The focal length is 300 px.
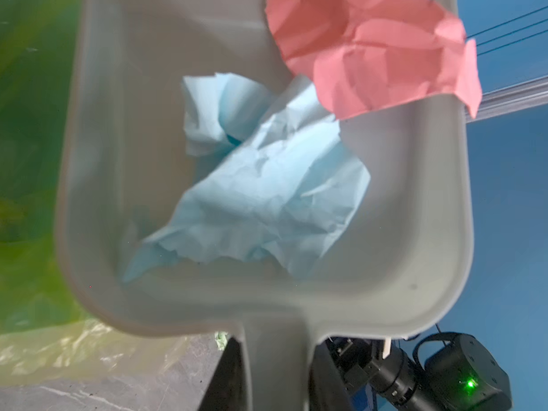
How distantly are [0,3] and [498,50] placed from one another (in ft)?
2.42

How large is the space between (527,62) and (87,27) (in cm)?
80.7

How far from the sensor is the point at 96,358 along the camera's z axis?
0.434ft

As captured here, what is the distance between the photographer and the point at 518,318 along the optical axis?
69.0 cm

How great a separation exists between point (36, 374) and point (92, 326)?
0.02m

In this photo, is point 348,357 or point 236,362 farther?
point 348,357

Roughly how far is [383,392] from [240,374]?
1.249 ft

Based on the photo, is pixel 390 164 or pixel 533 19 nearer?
pixel 390 164

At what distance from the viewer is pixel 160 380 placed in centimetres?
42.6

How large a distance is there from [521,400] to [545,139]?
1.770 ft

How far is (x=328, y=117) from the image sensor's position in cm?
8.5

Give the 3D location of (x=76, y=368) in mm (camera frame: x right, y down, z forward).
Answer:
(-79, 60, 126)

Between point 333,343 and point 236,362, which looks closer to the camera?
point 236,362

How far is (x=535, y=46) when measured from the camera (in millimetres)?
549

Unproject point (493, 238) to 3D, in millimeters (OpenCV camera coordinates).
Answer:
(526, 72, 726)

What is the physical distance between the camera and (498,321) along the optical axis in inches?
27.99

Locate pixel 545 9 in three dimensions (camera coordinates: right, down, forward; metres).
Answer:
(0.440, -0.297, 0.463)

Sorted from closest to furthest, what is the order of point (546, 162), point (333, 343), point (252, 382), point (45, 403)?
point (252, 382)
point (45, 403)
point (333, 343)
point (546, 162)

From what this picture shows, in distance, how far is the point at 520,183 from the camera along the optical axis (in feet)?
2.30

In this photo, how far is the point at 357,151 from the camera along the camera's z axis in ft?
0.31

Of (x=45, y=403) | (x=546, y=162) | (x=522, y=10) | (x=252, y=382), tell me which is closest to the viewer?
(x=252, y=382)

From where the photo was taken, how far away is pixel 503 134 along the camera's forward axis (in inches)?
28.52

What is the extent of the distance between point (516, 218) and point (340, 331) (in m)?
0.82
